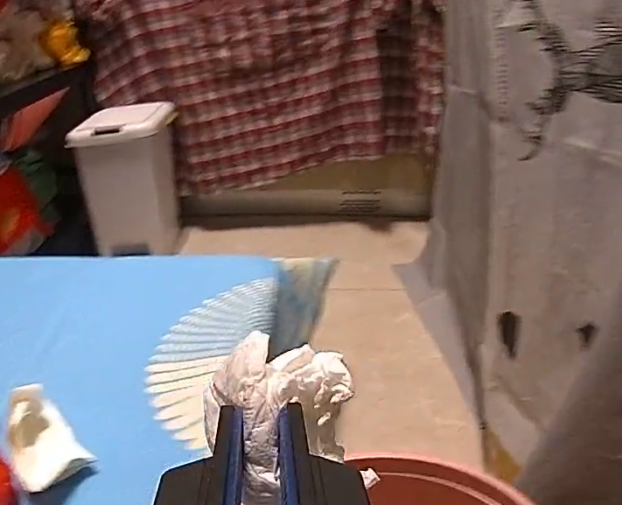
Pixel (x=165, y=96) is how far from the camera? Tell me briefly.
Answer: The camera sees pixel (x=165, y=96) at a depth of 1.20 m.
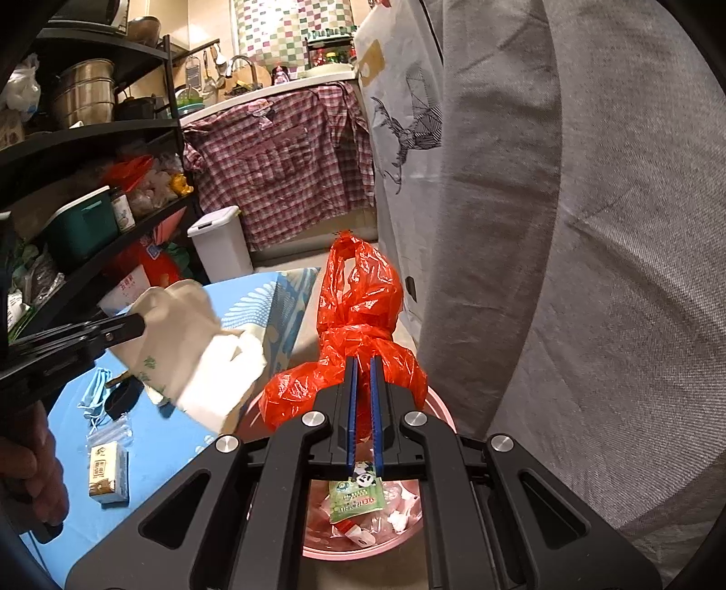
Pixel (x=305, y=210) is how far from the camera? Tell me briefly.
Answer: The camera sees pixel (x=305, y=210) at a depth of 1.18 m.
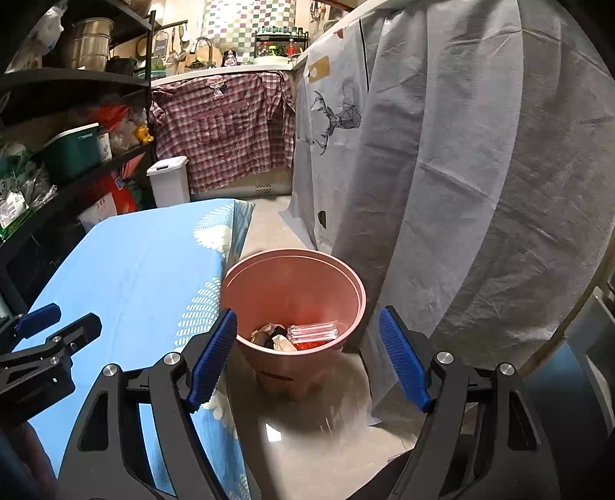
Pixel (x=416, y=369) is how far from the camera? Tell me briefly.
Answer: The camera sees pixel (x=416, y=369) at a depth of 0.07 m.
